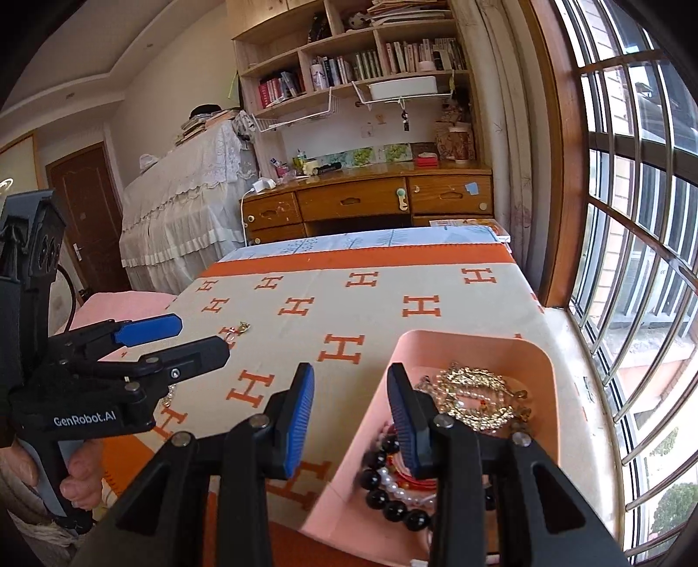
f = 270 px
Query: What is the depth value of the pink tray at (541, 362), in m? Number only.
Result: 0.16
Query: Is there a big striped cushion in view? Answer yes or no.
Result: no
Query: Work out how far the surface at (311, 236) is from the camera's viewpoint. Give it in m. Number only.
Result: 1.26
